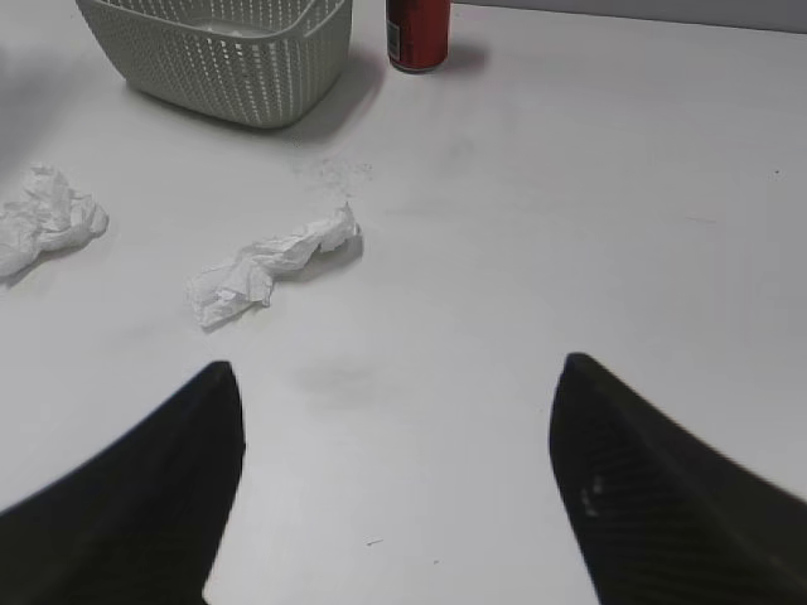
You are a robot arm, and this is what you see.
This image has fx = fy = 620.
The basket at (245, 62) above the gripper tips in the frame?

yes

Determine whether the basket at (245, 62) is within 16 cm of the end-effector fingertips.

no

